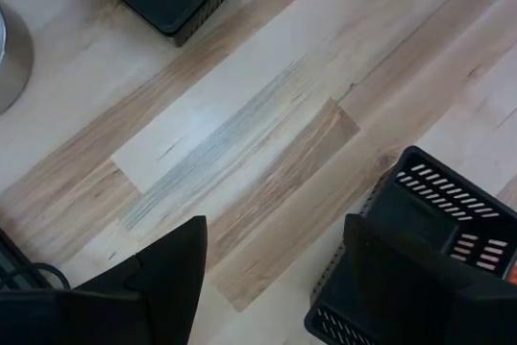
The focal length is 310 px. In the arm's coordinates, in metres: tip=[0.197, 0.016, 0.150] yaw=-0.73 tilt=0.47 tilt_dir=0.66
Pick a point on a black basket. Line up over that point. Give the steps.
Black basket: at (424, 201)
Going straight down, the gripper lands at: (242, 218)
Gap right in the picture ≈ 0.167 m
Gap up in the picture ≈ 0.015 m
Picture right, in the arm's axes = (cos(yaw), sin(yaw)) = (cos(-0.73), sin(-0.73)) = (0.745, -0.667)
Picture up, in the arm's axes = (-sin(yaw), cos(yaw)) = (0.667, 0.745)
Move = gap right · picture right + gap up · picture up = 0.167 · (0.745, -0.667) + 0.015 · (0.667, 0.745) = (0.134, -0.100) m
New position = tip + move = (0.197, 0.016) + (0.134, -0.100) = (0.331, -0.084) m
Distance to move = √(0.134² + (-0.100)²) = 0.167 m
Lined up to begin with (within 0.02 m)? 0.167 ≥ 0.02, so no
